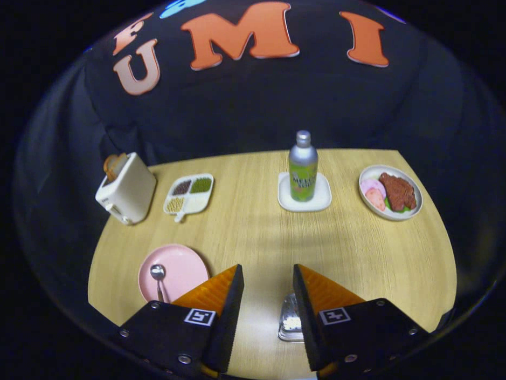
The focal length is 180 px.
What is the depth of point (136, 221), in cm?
44.6
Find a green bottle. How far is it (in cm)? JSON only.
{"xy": [303, 157], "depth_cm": 32.5}
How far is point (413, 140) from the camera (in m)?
0.533
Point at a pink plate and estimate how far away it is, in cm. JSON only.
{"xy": [179, 258], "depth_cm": 35.8}
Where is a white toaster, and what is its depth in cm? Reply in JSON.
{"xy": [124, 196], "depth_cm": 38.0}
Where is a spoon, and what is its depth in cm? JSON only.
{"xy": [157, 272], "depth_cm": 32.6}
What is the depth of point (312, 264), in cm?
32.5
